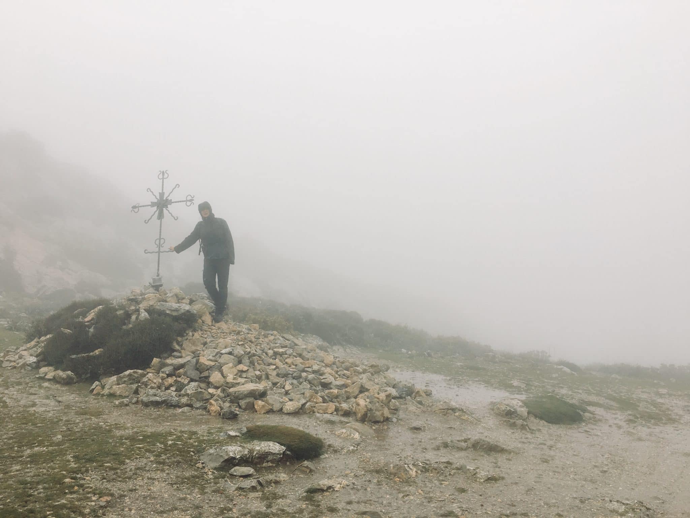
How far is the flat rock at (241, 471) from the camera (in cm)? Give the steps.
Endpoints: (228, 471), (255, 472)
Physical span ≈ 34.3 cm
Apparent span = √((255 − 228)² + (472 − 471)²) = 27 px
Focal length ≈ 390 px
Distance from the camera = focal length × physical span / apparent span = 390 × 34.3 / 27 = 495.4 cm
